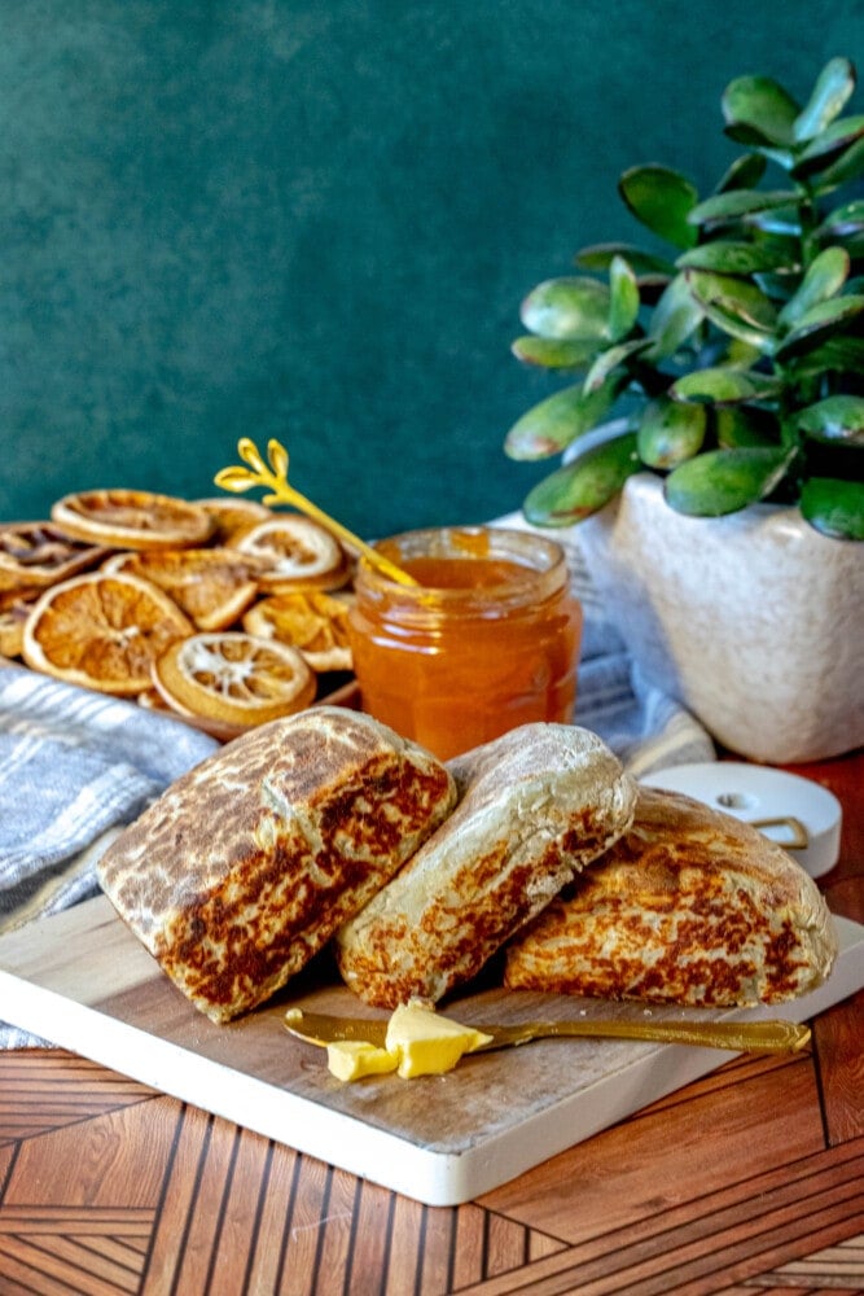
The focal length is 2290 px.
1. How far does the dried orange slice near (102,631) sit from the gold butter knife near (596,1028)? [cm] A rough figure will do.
Around 37 cm.
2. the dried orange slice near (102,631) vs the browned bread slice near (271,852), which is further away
The dried orange slice.
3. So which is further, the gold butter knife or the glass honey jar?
The glass honey jar.
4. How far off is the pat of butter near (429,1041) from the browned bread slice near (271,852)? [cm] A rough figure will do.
Around 7 cm.
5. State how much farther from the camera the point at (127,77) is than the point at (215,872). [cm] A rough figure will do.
Around 36 cm.
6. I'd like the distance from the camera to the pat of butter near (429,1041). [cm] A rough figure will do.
Around 64 cm.
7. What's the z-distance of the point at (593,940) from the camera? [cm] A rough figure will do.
Around 67 cm.
